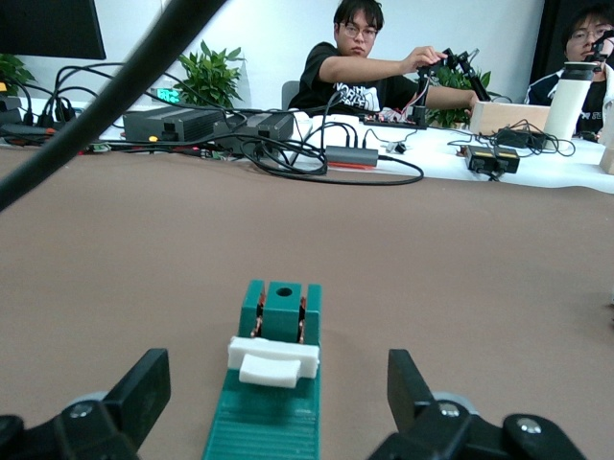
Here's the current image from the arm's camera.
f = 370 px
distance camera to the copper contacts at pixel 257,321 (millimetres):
193
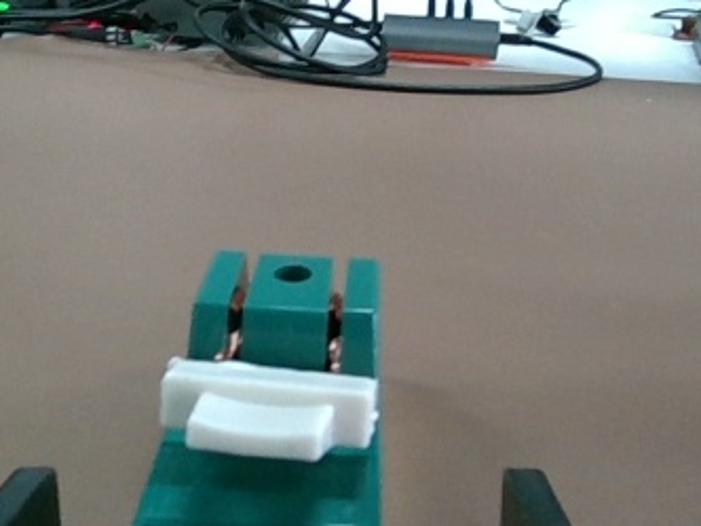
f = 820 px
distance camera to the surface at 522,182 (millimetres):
395
